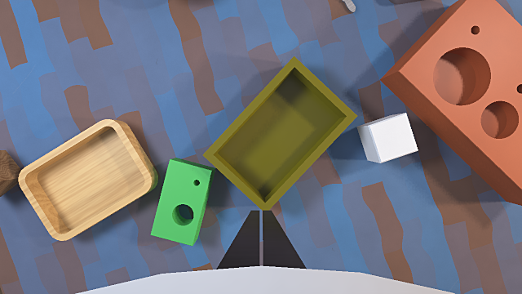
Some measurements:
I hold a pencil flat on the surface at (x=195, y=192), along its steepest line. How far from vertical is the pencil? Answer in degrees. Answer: 90 deg
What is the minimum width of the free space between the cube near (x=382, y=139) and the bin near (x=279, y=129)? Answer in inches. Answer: 0.5 inches
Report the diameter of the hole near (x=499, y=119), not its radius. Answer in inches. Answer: 1.4 inches
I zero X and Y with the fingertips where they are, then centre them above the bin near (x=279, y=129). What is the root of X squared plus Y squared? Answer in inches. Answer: 1.2 inches
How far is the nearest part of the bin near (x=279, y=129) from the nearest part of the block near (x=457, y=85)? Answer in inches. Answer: 2.0 inches
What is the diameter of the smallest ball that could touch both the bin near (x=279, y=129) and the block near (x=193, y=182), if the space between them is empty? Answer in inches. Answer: 0.3 inches
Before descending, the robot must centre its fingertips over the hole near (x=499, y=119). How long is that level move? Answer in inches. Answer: 8.6 inches
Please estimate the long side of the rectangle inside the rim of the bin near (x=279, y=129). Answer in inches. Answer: 4.5 inches
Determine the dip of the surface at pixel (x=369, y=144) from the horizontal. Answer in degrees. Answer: 90 deg
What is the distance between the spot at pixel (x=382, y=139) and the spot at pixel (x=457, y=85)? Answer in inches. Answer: 3.7 inches
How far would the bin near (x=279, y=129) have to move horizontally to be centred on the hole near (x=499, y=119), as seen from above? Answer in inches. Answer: 7.9 inches
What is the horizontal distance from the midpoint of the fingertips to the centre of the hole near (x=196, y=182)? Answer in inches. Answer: 2.7 inches
